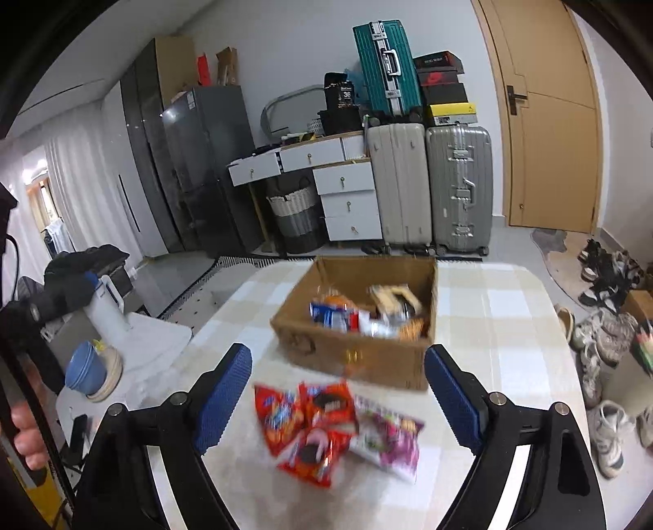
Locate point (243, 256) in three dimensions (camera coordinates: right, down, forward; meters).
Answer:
(-0.786, -0.219, 1.978)

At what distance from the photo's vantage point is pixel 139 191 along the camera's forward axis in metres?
2.06

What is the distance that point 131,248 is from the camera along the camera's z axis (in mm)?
2416

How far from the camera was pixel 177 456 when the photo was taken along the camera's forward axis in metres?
0.04

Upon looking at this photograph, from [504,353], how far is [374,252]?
1279 mm

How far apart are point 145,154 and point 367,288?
2749mm

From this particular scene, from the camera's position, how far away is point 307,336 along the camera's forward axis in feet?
1.01

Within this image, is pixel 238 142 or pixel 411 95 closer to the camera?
pixel 411 95

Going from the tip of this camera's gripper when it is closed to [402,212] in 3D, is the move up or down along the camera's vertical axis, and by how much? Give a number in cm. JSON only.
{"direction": "up", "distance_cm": 44.0}

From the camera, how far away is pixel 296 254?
176.1 cm

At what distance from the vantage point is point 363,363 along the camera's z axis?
0.971 ft

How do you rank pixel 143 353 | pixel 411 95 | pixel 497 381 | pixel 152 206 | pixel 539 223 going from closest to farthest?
pixel 497 381 < pixel 143 353 < pixel 411 95 < pixel 539 223 < pixel 152 206

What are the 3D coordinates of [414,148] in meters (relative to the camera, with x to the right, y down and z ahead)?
(0.397, -0.694, 1.119)

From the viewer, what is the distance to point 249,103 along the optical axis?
1.65 meters

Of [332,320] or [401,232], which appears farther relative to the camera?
[401,232]

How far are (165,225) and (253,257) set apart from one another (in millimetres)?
1337

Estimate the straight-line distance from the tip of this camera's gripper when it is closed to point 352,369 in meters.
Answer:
0.20

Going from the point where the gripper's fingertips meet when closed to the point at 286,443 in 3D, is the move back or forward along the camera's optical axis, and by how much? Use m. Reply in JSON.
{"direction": "forward", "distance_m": 0.112}

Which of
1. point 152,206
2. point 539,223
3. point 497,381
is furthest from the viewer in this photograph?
point 152,206

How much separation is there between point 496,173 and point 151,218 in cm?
337.9

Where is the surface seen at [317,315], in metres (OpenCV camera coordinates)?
(-0.030, 0.049, 0.369)

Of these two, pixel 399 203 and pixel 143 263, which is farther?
pixel 143 263

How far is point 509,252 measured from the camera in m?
1.29

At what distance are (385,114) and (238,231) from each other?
138.3cm

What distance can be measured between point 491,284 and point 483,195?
3.124 feet

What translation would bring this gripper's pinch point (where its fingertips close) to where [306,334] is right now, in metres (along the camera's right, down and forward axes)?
(-0.040, 0.028, 0.177)

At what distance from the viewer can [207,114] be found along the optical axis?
1381 millimetres
